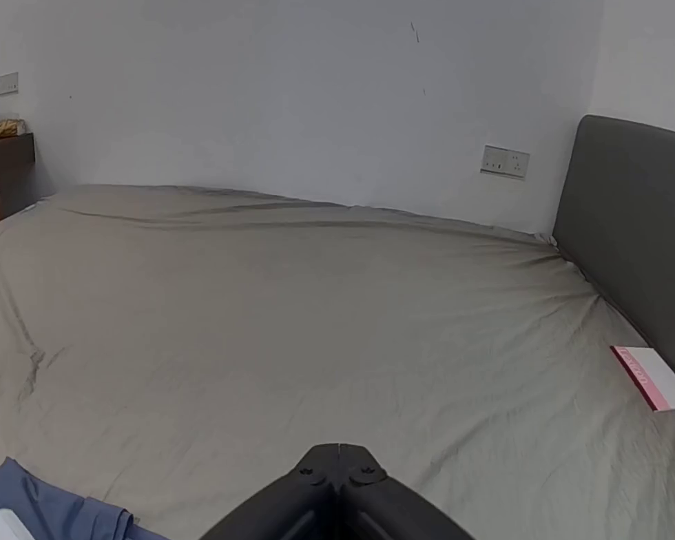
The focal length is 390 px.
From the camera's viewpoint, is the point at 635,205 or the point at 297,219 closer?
the point at 635,205

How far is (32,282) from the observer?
743mm

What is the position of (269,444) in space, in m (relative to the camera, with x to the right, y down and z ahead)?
(-0.089, 0.227, 0.471)

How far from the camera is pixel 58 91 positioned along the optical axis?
1299 millimetres

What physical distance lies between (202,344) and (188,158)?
100.9cm

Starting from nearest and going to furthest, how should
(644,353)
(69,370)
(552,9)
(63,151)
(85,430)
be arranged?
(85,430)
(69,370)
(644,353)
(552,9)
(63,151)

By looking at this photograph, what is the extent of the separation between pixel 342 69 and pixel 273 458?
1213mm

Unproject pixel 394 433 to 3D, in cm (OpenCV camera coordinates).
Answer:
(7.9, 22.7, 50.9)

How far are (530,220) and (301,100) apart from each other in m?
0.966

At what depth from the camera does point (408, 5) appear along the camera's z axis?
1.115 m

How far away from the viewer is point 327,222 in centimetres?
122.4

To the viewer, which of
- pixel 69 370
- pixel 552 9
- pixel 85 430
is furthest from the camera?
pixel 552 9

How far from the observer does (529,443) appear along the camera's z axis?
1.631ft

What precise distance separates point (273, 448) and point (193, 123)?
1262mm

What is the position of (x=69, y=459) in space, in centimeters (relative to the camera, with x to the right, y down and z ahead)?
(-34.8, 24.0, 38.8)

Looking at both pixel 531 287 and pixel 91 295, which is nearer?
pixel 91 295

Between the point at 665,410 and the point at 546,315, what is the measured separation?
0.366 m

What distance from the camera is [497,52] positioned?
1.152 meters

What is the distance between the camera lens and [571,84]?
1158mm

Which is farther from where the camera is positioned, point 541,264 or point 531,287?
point 541,264

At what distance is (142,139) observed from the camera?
4.528 ft

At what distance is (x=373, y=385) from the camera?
59.5 centimetres

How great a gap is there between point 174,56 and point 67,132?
0.615 metres
